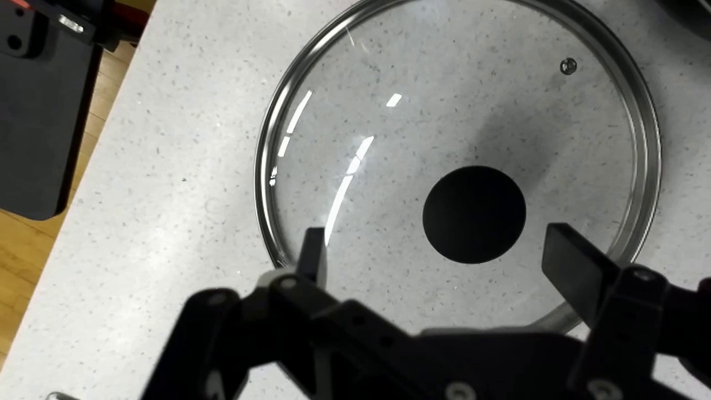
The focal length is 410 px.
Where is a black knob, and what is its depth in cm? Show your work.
Position in the image: (474, 214)
Opposite edges: (422, 214), (526, 214)
Size in the image = 526 − 422 = 104 px
Physical size ≈ 5.8 cm
Depth = focal length × physical size ÷ size in the image = 410 × 5.8 ÷ 104 = 22.9 cm
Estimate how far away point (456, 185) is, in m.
0.225
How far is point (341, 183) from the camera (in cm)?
29.3
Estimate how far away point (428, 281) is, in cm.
31.1
